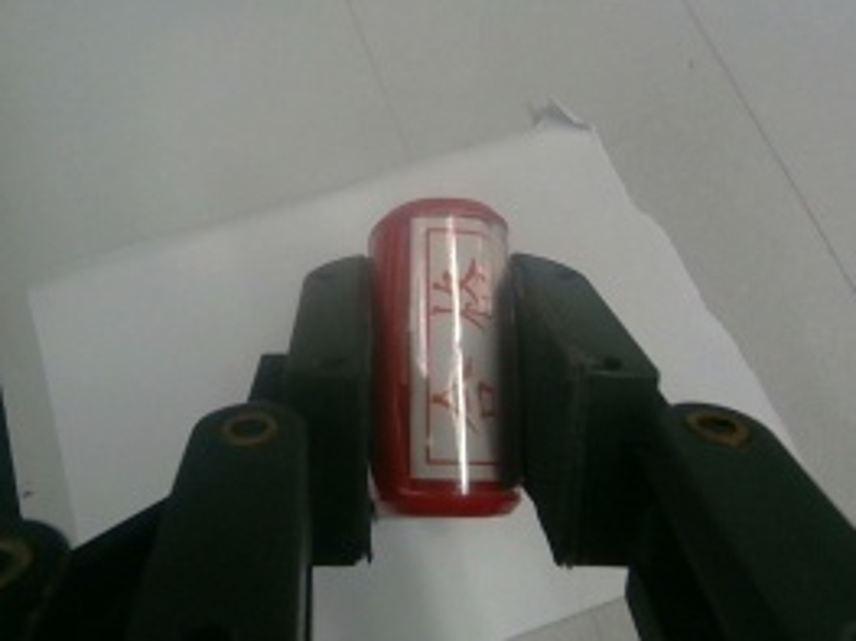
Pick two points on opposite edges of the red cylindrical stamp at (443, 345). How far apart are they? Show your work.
Actual size ≈ 4.1 cm
Opposite edges: (441, 199), (446, 512)
Size in the image = √((446 − 441)² + (512 − 199)²) = 313 px
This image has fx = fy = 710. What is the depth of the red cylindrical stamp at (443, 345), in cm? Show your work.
Distance from the camera = focal length × actual size / size in the image = 710 × 4.1 / 313 = 9.3 cm
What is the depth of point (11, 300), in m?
0.165
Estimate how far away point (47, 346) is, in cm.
16.1
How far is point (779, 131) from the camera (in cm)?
18.5
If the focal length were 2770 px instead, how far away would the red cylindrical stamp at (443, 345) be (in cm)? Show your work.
Distance from the camera = focal length × actual size / size in the image = 2770 × 4.1 / 313 = 36.3 cm
